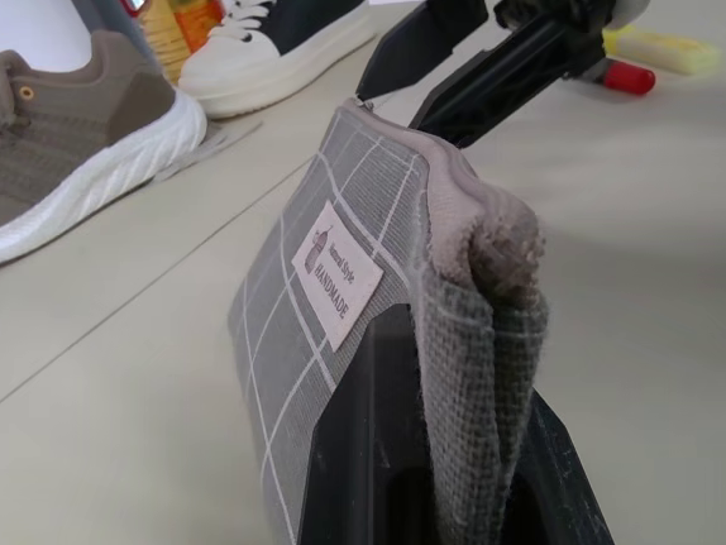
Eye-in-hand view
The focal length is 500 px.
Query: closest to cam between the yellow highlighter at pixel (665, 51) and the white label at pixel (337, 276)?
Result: The white label.
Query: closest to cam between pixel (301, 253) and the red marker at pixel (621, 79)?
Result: Pixel (301, 253).
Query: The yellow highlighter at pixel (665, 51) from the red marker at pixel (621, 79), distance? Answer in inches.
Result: Approx. 2 inches.
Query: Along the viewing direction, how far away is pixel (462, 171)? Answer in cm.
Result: Approx. 9 centimetres.
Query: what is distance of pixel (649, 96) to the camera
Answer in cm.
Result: Approx. 32 centimetres.
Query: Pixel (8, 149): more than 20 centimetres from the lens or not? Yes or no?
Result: Yes.
